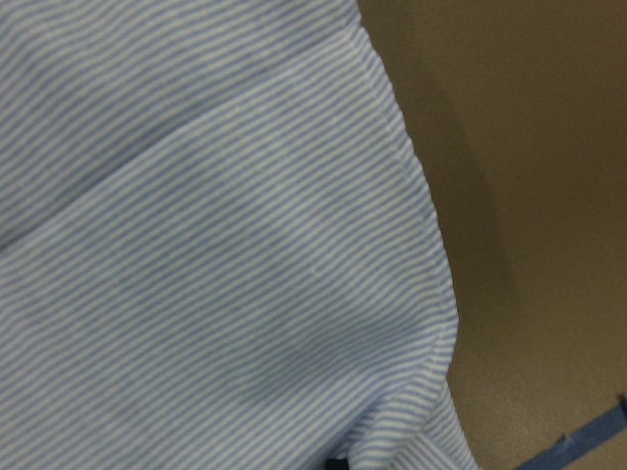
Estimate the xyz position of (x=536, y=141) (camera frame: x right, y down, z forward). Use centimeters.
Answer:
(7.7, -3.2, 16.3)

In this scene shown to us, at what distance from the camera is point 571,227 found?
167mm

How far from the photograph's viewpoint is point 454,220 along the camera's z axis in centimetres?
16.1

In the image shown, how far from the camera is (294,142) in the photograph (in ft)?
0.476

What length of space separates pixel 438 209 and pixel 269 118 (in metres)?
0.064

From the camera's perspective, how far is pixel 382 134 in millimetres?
148

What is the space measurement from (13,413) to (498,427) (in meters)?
0.160

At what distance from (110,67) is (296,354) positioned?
104 mm

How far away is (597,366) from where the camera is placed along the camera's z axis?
6.77 inches

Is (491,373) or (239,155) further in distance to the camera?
(491,373)

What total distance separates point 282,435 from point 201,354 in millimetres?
36

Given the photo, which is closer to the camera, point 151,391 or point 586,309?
point 151,391

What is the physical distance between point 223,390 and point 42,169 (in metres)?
0.088

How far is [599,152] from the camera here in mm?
167

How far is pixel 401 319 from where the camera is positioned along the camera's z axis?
6.04 inches

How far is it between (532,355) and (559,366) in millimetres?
11

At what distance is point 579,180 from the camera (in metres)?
0.166

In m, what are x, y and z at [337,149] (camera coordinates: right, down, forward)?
(0.007, -0.027, 0.146)

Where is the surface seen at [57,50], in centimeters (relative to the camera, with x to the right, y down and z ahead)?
(-7.6, -5.5, 13.8)

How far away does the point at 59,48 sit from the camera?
13.8 centimetres
